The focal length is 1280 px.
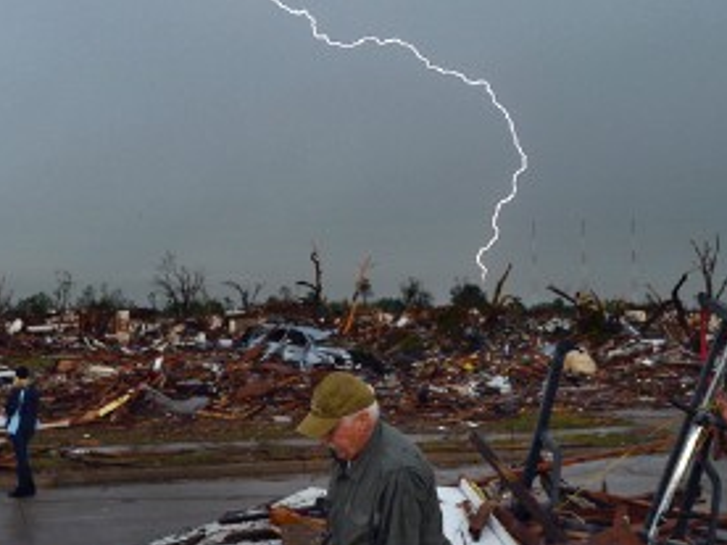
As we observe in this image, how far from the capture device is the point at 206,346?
3647 cm

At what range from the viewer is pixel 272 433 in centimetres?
2257

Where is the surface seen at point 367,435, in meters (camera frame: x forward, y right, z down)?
(4.93, 0.01, 0.63)

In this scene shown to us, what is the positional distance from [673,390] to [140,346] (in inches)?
637

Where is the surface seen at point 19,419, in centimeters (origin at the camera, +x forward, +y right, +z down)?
(1543, -416, 179)

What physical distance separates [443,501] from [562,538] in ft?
3.01

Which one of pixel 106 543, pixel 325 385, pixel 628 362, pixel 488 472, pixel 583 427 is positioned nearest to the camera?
pixel 325 385

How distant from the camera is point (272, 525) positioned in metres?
10.3

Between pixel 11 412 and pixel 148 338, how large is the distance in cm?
2454

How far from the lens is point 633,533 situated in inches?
346

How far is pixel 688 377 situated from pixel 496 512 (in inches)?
877

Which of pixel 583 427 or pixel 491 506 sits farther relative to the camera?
pixel 583 427

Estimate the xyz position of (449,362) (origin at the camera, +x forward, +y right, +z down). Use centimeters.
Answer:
(3285, 219, 230)

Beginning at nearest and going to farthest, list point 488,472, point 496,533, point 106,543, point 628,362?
point 496,533 < point 106,543 < point 488,472 < point 628,362

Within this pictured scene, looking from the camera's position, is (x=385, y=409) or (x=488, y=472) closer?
(x=488, y=472)

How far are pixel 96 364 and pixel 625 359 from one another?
13.7 m

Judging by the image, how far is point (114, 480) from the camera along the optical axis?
17.4m

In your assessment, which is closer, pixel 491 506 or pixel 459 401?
pixel 491 506

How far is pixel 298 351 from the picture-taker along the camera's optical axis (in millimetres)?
31865

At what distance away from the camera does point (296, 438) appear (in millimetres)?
22113

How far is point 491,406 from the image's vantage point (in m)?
25.5

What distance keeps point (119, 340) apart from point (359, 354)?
10355mm

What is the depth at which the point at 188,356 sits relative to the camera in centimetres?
3155
